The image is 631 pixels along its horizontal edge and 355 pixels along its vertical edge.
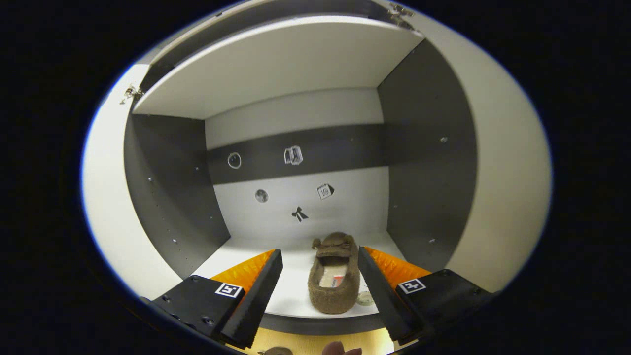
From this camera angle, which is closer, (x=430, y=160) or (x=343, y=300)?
(x=343, y=300)

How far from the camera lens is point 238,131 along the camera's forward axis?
1.229 ft

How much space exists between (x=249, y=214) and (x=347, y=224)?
28.6 cm

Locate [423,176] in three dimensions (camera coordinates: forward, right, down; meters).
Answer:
(0.211, 0.170, -0.009)

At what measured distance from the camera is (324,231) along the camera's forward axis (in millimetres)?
427

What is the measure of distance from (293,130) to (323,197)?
0.207 meters

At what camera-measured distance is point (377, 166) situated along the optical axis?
14.71 inches

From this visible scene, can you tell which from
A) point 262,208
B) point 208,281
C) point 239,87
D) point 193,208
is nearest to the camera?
point 208,281

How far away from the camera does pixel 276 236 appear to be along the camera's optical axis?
17.47 inches

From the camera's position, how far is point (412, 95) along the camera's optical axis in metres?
0.182

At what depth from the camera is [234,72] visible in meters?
0.173

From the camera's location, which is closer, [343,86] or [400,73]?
[400,73]

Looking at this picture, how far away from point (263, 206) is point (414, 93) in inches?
18.02

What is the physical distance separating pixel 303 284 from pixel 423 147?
35.5 cm

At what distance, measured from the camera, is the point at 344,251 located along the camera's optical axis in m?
0.255

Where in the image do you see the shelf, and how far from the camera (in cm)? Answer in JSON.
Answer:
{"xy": [296, 291], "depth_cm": 23.5}

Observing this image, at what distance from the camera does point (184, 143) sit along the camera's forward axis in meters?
0.290

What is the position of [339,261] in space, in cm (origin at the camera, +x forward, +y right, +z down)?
(25.2, 4.3, 16.6)
